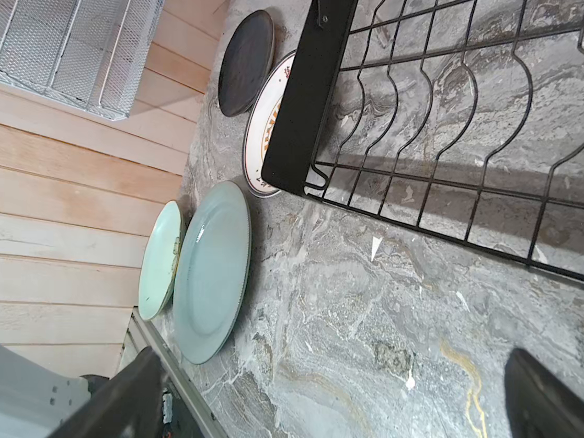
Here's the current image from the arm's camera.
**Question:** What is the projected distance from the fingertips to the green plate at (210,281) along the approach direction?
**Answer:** 31.4 centimetres

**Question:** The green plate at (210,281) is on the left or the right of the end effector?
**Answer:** left

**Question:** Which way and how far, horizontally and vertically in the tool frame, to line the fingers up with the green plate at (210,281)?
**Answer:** left 16.3 centimetres, down 26.5 centimetres

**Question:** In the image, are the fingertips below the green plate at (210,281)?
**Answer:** yes

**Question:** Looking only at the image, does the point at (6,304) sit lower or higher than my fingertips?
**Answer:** higher

